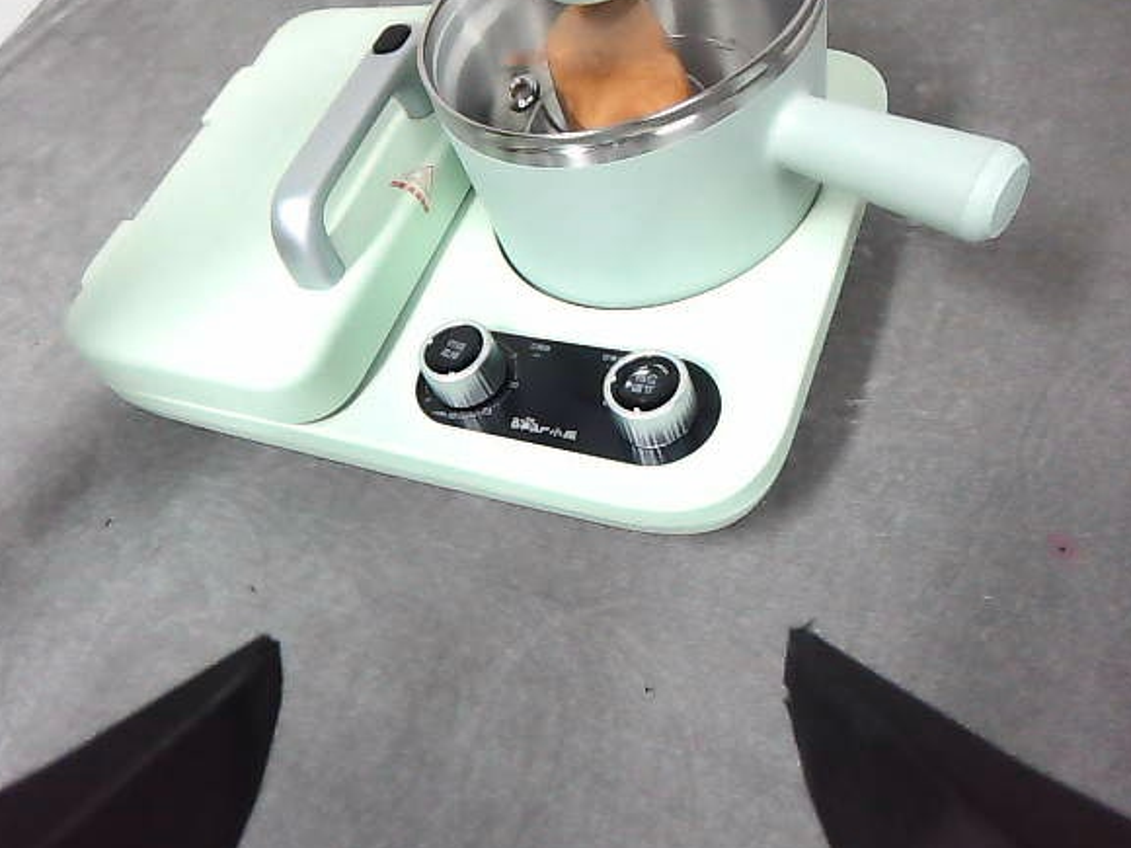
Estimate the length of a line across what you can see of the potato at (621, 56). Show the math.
True size ≈ 4.5 cm
Opposite edges: (554, 79), (667, 41)
Size in the image = √((667 − 554)² + (79 − 41)²) = 119 px
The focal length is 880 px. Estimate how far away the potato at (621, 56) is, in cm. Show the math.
Distance from the camera = focal length × true size / size in the image = 880 × 4.5 / 119 = 33.3 cm
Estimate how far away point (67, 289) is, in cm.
60.7
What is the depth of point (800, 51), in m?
0.31
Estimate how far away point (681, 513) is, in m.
0.32
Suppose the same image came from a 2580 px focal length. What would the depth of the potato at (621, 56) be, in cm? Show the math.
Distance from the camera = focal length × true size / size in the image = 2580 × 4.5 / 119 = 97.6 cm
